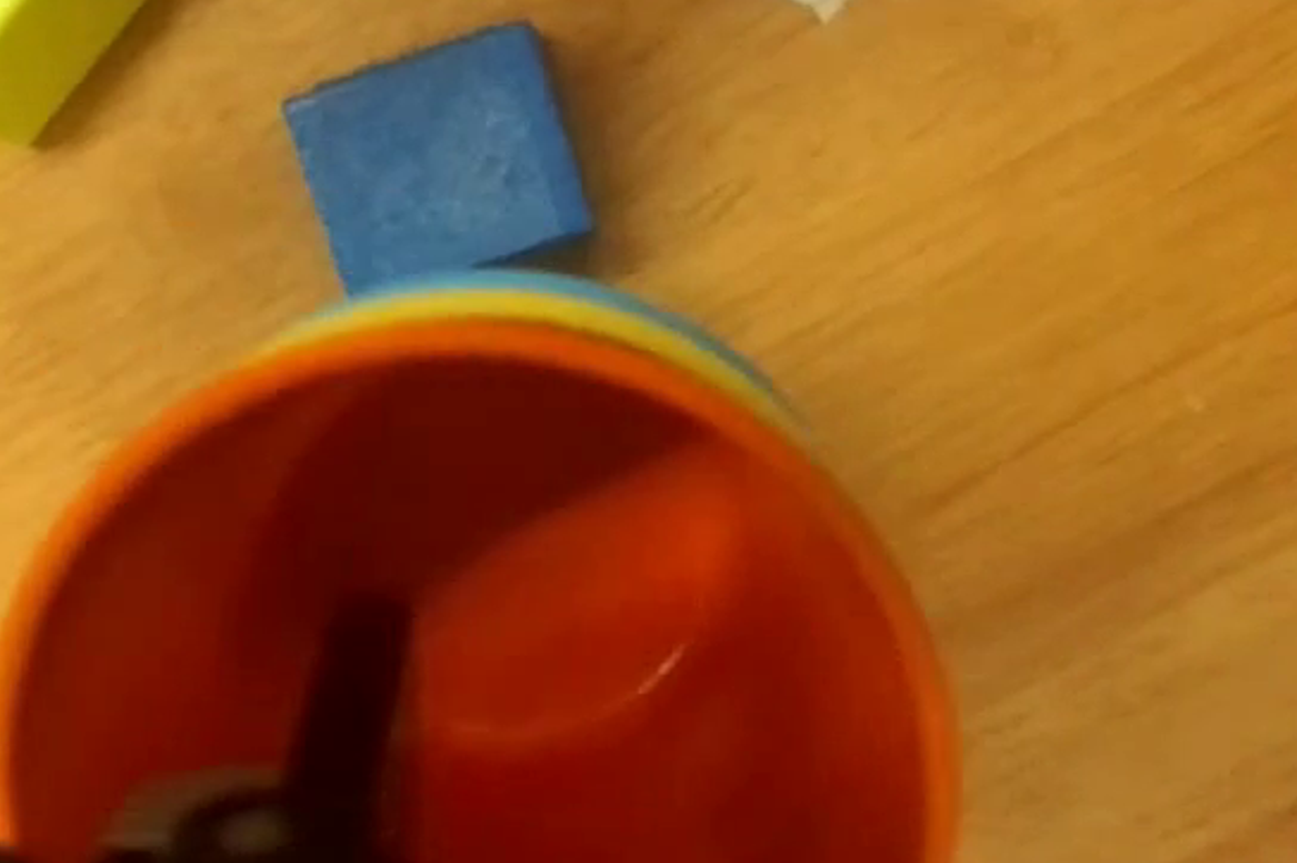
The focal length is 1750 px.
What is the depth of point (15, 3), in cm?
22.5
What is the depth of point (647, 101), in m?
0.251
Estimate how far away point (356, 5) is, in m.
0.251
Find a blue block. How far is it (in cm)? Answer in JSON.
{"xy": [432, 139], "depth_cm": 22.4}
